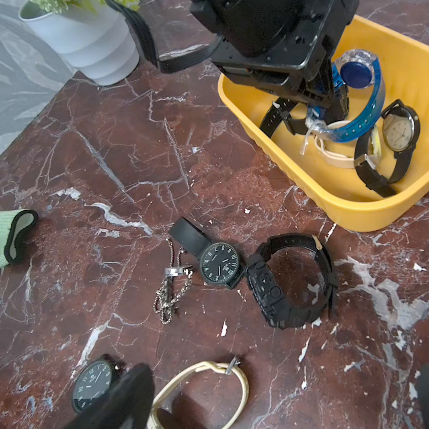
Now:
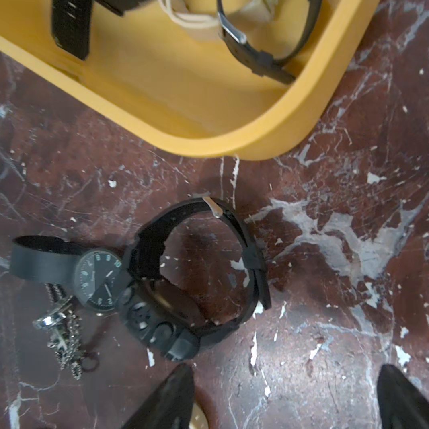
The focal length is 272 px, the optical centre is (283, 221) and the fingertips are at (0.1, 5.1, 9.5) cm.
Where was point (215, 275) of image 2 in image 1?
[294, 289]
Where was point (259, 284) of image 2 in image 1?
[334, 298]
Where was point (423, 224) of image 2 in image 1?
out of view
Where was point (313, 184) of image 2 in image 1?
[378, 257]
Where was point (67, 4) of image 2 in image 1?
[269, 118]
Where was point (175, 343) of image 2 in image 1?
[280, 302]
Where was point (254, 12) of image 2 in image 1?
[374, 158]
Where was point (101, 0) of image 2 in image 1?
[289, 124]
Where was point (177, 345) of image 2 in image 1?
[280, 303]
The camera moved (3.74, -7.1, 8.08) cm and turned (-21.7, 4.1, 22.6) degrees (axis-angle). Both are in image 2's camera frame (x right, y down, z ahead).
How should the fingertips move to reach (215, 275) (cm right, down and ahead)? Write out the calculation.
Same point in image 1: (294, 289)
Lens distortion: small
Without the rotation = (294, 289) rotated by (21.7, -4.1, -22.6) degrees = (279, 182)
Parallax in y = 182 - 275 = -93 px
Pixels from centre = 182 - 221 = -39 px
Depth = (focal length · move down - pixels from centre · move ahead) / parallax = (272 · (-7.1) - (-39) · 8.08) / (-93) = (-1931.2 - (-315.12)) / (-93) = -1616.08 / (-93) = 17.4 cm
Right of the camera ≈ -4.4 cm
Down from the camera ≈ 3.2 cm
Offset = (right, down, depth) - fingertips = (-4.4, 3.2, 17.4) - (0.1, 5.1, 9.5) = (-4.5, -1.9, 7.9) cm
Between the fingers? no
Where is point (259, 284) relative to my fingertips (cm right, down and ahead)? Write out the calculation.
Same point in image 1: (334, 298)
Lens distortion: small
Without the rotation = (334, 298) rotated by (21.7, -4.1, -22.6) degrees = (318, 174)
Parallax in y = 174 - 284 = -110 px
Pixels from centre = 174 - 221 = -47 px
Depth = (focal length · move down - pixels from centre · move ahead) / parallax = (272 · (-7.1) - (-47) · 8.08) / (-110) = (-1931.2 - (-379.76)) / (-110) = -1551.44 / (-110) = 14.1 cm
Right of the camera ≈ -1.2 cm
Down from the camera ≈ 3.0 cm
Offset = (right, down, depth) - fingertips = (-1.2, 3.0, 14.1) - (0.1, 5.1, 9.5) = (-1.3, -2.1, 4.6) cm
Between the fingers? no
